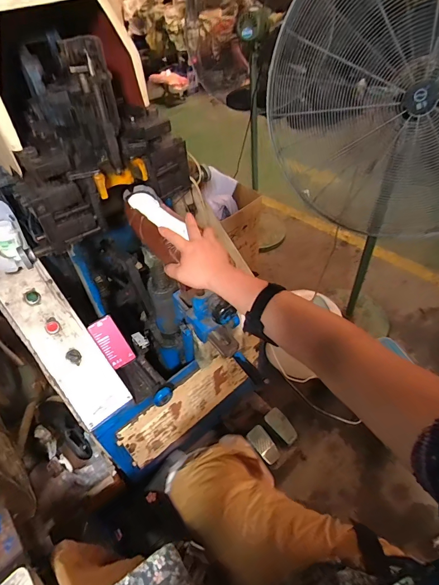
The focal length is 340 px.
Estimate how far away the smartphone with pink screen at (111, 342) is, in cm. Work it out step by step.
Edge pixels: (97, 320), (126, 365)
Real size ≈ 15.0 cm
Size in the image = √((126 − 97)² + (365 − 320)²) = 54 px
Distance from the camera = focal length × real size ÷ size in the image = 340 × 15.0 ÷ 54 = 94.4 cm
